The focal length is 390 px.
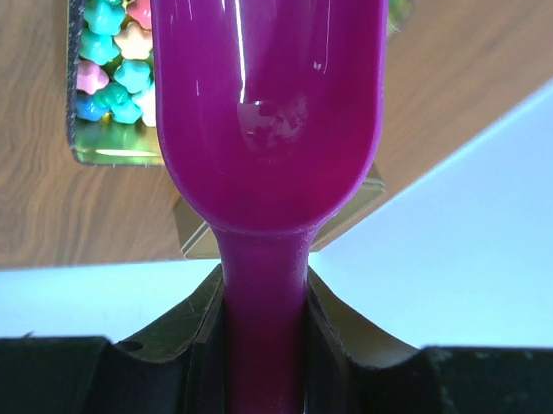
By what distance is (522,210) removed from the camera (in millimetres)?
479

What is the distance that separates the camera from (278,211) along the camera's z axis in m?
0.093

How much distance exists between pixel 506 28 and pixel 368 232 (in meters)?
0.387

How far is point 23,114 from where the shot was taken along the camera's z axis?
0.284 meters

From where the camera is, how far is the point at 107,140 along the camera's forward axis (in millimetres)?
286

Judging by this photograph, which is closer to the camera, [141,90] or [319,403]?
[319,403]

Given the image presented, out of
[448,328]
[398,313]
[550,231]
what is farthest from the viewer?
[398,313]

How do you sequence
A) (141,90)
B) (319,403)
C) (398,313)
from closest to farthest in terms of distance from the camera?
(319,403) → (141,90) → (398,313)

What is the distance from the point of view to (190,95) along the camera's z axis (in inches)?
3.50

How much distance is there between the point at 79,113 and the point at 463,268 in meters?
0.497

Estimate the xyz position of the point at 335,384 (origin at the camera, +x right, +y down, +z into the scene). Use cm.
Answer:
(0.9, 2.7, 5.8)

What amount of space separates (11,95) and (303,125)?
0.264 meters

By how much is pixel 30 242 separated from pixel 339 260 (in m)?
0.499

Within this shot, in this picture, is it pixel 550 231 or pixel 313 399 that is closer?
pixel 313 399

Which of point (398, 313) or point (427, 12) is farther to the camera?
point (398, 313)

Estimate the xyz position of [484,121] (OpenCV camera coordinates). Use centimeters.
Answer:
(26.1, -10.7, 49.7)

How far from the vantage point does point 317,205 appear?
0.093 m

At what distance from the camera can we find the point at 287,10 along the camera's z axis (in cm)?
8.5

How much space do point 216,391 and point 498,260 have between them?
50.9cm

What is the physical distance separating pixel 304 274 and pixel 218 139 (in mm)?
40

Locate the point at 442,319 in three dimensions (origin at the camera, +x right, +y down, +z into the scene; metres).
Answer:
(0.236, 0.160, 0.558)

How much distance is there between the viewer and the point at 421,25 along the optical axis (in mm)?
323

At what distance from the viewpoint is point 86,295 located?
1.896 ft
